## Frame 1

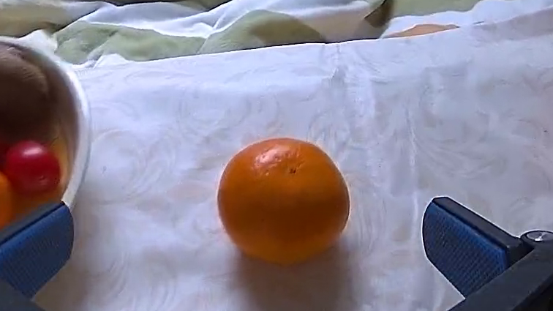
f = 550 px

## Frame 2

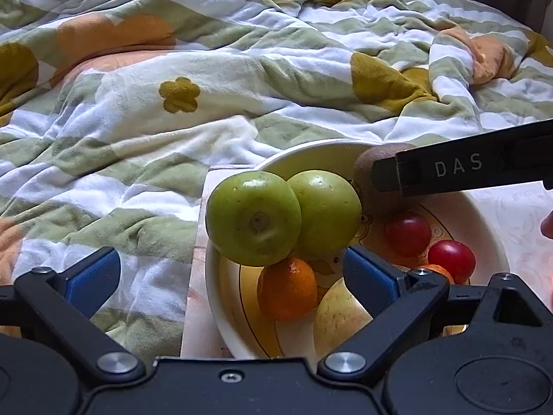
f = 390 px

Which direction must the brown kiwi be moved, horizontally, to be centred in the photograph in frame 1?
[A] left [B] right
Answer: B
